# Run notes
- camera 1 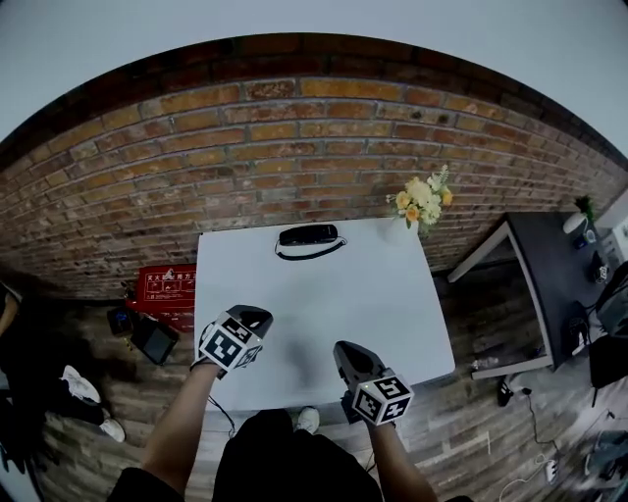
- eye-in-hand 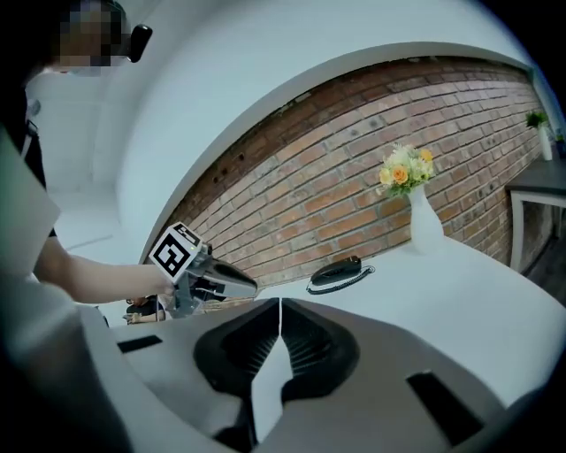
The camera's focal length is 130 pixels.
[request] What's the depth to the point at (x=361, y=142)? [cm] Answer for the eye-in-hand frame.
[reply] 38.3
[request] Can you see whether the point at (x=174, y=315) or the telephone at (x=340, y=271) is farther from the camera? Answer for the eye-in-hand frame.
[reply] telephone at (x=340, y=271)
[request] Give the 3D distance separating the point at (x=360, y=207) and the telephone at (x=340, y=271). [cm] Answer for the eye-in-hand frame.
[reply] 23.2
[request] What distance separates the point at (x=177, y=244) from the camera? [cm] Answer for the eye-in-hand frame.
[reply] 17.4
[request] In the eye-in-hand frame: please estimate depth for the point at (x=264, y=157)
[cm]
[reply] 51.6
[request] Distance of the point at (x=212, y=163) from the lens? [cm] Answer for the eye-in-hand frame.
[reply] 61.0
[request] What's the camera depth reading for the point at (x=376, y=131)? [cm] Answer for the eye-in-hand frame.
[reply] 35.3
